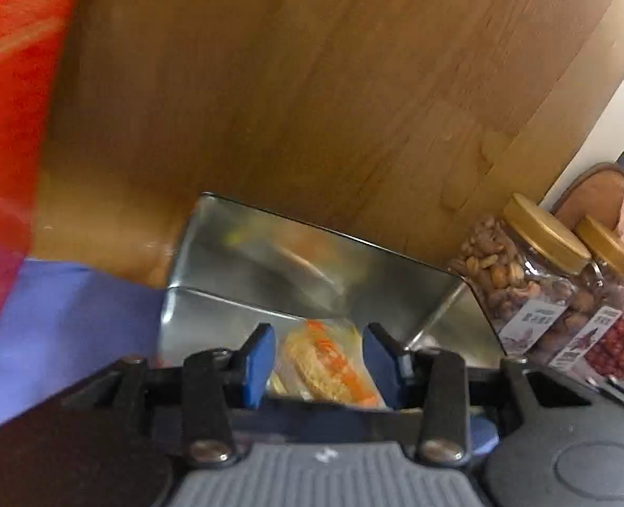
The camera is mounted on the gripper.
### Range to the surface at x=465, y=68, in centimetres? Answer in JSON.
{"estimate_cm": 23.9}

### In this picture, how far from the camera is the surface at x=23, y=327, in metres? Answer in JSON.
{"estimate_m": 0.183}

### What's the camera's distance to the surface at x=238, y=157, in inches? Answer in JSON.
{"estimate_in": 10.3}

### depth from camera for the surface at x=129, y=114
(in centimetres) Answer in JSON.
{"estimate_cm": 22.3}

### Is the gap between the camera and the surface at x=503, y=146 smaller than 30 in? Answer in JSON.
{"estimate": true}

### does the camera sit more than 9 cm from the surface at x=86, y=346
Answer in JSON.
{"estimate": true}

